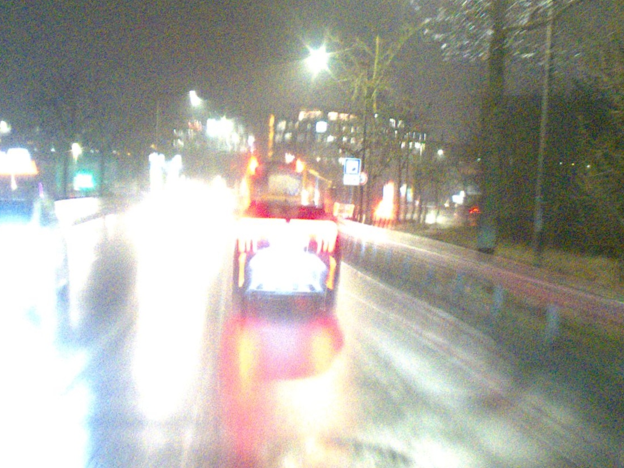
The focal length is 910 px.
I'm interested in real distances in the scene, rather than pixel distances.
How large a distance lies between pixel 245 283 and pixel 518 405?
6954 mm

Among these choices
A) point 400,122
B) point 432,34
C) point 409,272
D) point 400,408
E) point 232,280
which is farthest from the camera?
point 400,122

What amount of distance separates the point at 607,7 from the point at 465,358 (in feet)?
30.9

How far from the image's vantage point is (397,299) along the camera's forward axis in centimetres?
1464

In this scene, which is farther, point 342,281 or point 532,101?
point 532,101

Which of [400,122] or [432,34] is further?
[400,122]

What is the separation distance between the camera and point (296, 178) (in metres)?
35.5

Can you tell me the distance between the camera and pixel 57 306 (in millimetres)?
12986

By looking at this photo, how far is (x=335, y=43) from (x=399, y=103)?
280 cm

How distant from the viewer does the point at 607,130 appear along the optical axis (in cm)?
2110

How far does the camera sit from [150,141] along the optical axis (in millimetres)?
63525

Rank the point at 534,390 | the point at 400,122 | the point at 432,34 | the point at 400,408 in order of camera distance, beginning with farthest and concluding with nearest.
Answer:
the point at 400,122 → the point at 432,34 → the point at 534,390 → the point at 400,408

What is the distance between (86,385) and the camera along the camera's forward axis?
25.5 feet

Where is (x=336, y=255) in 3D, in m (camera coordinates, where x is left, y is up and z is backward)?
(-0.37, -0.31, -13.58)

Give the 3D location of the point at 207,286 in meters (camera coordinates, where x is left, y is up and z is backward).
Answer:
(1.56, -0.75, -13.55)

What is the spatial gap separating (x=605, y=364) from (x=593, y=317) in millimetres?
801

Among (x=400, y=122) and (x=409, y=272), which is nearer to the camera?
(x=409, y=272)

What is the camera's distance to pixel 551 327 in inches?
394

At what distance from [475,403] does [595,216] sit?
72.4ft

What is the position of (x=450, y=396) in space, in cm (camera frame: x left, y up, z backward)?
(-112, -125, -742)

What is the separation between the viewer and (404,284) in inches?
672

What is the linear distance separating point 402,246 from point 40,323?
7.51 metres

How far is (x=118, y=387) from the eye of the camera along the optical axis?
296 inches
